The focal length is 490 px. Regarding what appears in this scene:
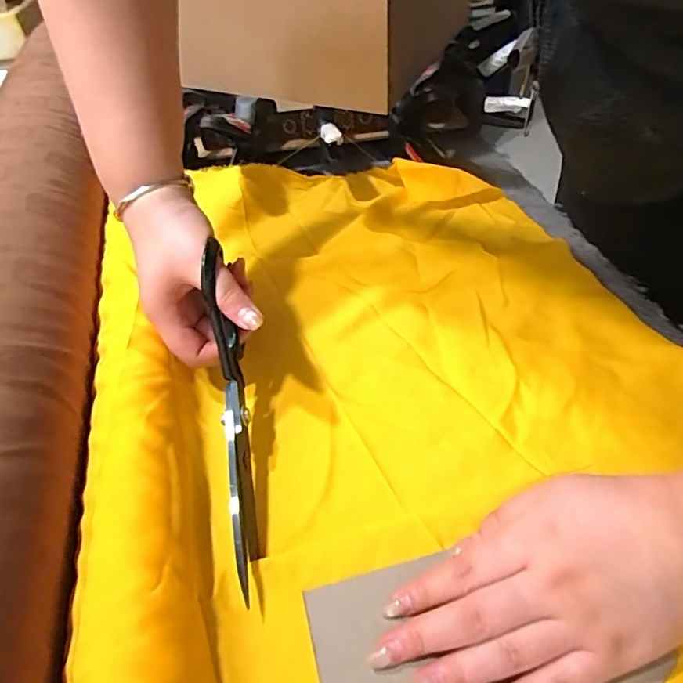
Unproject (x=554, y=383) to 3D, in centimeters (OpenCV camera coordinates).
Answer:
(16.1, 3.2, 37.1)

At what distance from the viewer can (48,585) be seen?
0.793 ft

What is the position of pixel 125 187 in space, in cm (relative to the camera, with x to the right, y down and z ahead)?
(-15.1, -10.8, 34.3)

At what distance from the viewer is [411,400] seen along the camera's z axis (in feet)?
1.22

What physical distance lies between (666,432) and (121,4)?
0.46 metres

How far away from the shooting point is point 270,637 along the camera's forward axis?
0.27 meters

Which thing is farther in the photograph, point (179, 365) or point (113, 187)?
point (179, 365)

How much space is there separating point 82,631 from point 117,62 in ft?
1.10

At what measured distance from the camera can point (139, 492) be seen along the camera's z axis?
28.7 centimetres

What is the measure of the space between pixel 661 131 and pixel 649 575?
0.839 feet

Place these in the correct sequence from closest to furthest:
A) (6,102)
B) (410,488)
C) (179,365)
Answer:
(410,488) → (179,365) → (6,102)

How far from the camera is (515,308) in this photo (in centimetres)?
43.4

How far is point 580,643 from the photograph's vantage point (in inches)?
9.43

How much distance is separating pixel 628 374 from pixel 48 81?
72.2 centimetres

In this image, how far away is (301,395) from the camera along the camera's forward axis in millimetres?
384

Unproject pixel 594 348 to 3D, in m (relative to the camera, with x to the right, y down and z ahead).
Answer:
(0.202, 0.005, 0.393)

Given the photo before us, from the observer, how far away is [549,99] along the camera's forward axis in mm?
352

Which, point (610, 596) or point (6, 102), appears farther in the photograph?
point (6, 102)

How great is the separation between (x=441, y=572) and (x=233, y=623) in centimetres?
11.9

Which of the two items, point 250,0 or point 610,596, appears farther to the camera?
point 250,0

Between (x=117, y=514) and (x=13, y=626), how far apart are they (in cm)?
6.7

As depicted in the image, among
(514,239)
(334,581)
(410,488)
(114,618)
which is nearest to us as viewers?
(114,618)

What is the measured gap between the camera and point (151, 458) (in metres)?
0.30
